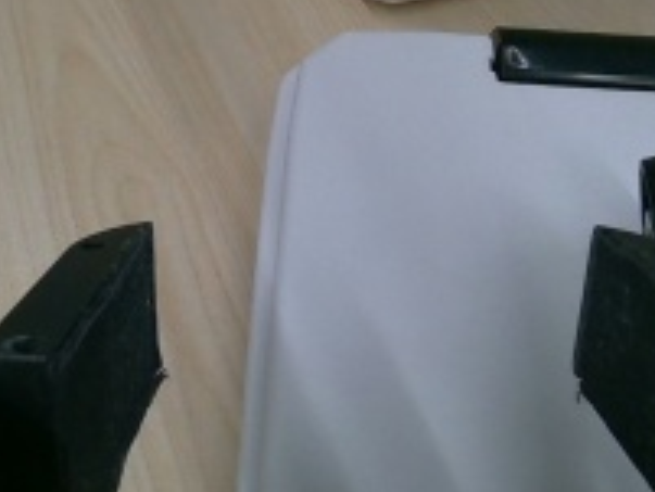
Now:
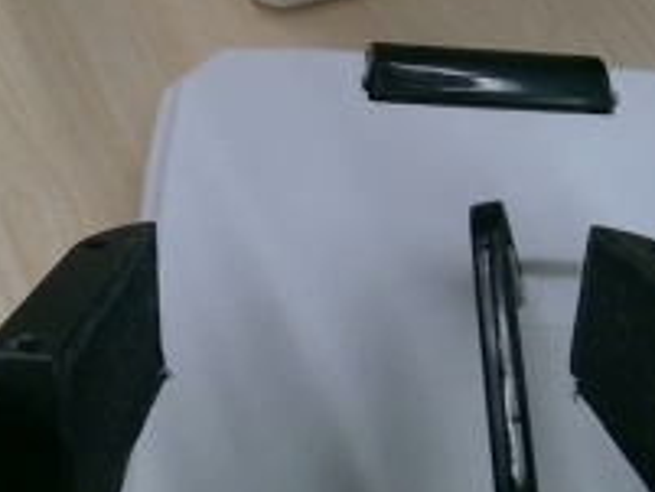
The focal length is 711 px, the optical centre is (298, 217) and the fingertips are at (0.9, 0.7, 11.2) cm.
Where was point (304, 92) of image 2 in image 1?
[428, 73]
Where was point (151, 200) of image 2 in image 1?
[276, 178]
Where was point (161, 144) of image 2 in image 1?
[281, 126]
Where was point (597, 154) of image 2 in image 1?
out of view
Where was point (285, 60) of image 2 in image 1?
[408, 42]
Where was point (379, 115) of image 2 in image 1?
[506, 96]
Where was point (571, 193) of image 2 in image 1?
out of view
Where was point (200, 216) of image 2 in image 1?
[316, 197]
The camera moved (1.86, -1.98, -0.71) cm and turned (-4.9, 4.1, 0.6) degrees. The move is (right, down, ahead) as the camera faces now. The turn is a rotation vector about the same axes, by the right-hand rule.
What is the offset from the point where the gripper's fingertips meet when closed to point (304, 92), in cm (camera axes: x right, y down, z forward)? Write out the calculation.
Match in image 1: (428, 73)
Lens distortion: small
Corrected for the turn = (428, 73) rotated by (4.9, -4.1, -0.6) degrees = (376, 9)
Parallax in y = 9 - 92 = -83 px
Pixels from centre = 9 - 217 = -208 px
Depth = (focal length * move down - pixels from centre * move ahead) / parallax = (711 * (-1.98) - (-208) * (-0.71)) / (-83) = (-1407.78 - 147.68) / (-83) = -1555.46 / (-83) = 18.7 cm
Right of the camera = (x - centre x) * depth / focal length = (304 - 298) * 18.7 / 711 = 0.2 cm
Down from the camera = (y - centre y) * depth / focal length = (92 - 217) * 18.7 / 711 = -3.3 cm
Offset = (right, down, depth) - fingertips = (0.2, -3.3, 18.7) - (0.9, 0.7, 11.2) = (-0.7, -4.0, 7.5) cm
Between the fingers? no
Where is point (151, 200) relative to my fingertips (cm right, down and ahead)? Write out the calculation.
Match in image 1: (276, 178)
Lens distortion: small
Corrected for the turn = (276, 178) rotated by (4.9, -4.1, -0.6) degrees = (224, 117)
Parallax in y = 117 - 200 = -83 px
Pixels from centre = 117 - 217 = -100 px
Depth = (focal length * move down - pixels from centre * move ahead) / parallax = (711 * (-1.98) - (-100) * (-0.71)) / (-83) = (-1407.78 - 71) / (-83) = -1478.78 / (-83) = 17.8 cm
Right of the camera = (x - centre x) * depth / focal length = (151 - 298) * 17.8 / 711 = -3.7 cm
Down from the camera = (y - centre y) * depth / focal length = (200 - 217) * 17.8 / 711 = -0.4 cm
Offset = (right, down, depth) - fingertips = (-3.7, -0.4, 17.8) - (0.9, 0.7, 11.2) = (-4.6, -1.1, 6.6) cm
Between the fingers? no
